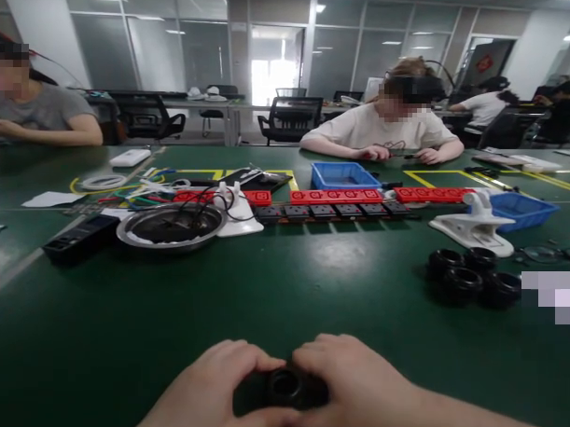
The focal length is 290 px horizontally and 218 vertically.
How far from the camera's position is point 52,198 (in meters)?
0.636

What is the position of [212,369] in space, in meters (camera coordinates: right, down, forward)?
(-0.053, 0.151, 0.240)

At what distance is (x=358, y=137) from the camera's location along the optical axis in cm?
112.2

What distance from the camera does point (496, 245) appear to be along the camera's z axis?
19.97 inches

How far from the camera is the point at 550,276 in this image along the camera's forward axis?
2.012 ft

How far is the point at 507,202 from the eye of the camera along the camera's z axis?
0.651 m

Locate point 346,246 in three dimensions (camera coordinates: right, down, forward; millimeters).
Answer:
(105, 70, 503)

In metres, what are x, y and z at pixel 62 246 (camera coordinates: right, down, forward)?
(-0.308, 0.057, 0.420)

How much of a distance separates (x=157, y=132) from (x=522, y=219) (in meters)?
2.771

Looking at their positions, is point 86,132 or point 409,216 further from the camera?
point 86,132

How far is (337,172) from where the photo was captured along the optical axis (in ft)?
2.591

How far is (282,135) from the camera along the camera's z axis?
8.327 ft

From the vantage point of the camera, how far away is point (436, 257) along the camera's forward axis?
1.367 ft

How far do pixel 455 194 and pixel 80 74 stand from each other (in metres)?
6.513

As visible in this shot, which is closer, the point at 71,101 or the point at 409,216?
the point at 409,216

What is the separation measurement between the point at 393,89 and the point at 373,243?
2.715ft

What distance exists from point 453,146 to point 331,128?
48.4 centimetres

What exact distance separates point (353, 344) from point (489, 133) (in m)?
3.182

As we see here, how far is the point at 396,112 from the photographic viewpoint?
99.8 cm

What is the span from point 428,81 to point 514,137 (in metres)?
2.879
